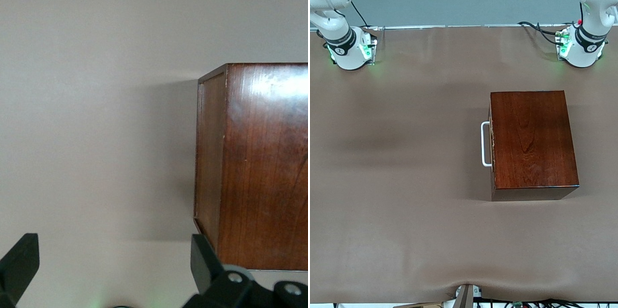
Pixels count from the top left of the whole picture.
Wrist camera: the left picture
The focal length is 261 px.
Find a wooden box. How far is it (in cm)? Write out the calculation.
Position in the image: (269, 167)
Endpoints: (268, 63), (268, 268)
Size in the image = 268 - 63 = 205 px
Real size ≈ 33.9 cm
Depth = focal length * real size / size in the image = 261 * 33.9 / 205 = 43.2 cm
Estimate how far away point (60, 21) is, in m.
0.60
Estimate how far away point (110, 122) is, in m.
0.63
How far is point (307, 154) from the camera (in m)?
0.41
